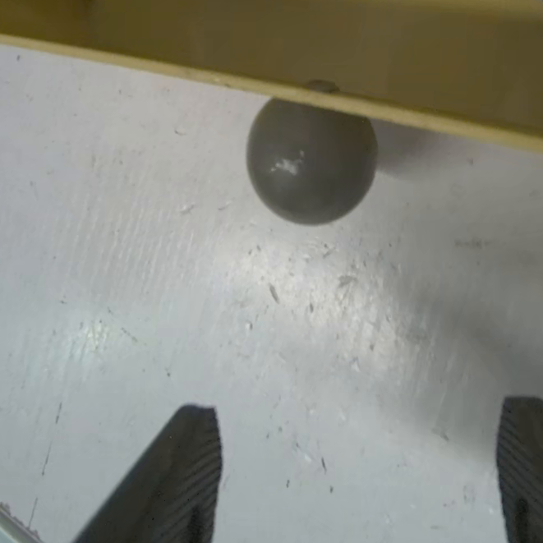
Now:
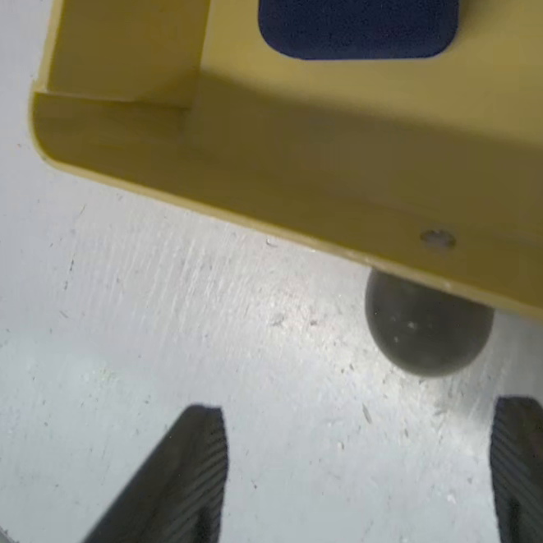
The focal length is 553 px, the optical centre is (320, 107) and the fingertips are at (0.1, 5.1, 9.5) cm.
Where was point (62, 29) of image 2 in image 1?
out of view
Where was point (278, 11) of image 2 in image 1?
out of view
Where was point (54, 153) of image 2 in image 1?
out of view
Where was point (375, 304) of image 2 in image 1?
[255, 149]
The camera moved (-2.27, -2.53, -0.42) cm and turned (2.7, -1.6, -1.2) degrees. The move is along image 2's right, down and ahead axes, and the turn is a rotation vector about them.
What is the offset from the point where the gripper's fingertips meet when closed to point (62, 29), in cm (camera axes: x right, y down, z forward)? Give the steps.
Match in image 1: out of view, so can't triangulate
Depth ≈ 13.9 cm
Right of the camera ≈ -6.5 cm
Down from the camera ≈ -1.8 cm
From the fingertips = (right, down, depth) - fingertips = (-6.5, -1.8, 13.9) - (0.1, 5.1, 9.5) = (-6.6, -6.9, 4.4) cm
Would the fingertips close on that exact spot? no
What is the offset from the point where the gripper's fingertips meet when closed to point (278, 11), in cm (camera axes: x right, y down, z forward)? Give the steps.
Match in image 1: out of view, so can't triangulate
Depth ≈ 14.7 cm
Right of the camera ≈ -1.1 cm
Down from the camera ≈ -2.4 cm
From the fingertips = (right, down, depth) - fingertips = (-1.1, -2.4, 14.7) - (0.1, 5.1, 9.5) = (-1.2, -7.5, 5.2) cm
Would the fingertips close on that exact spot? no
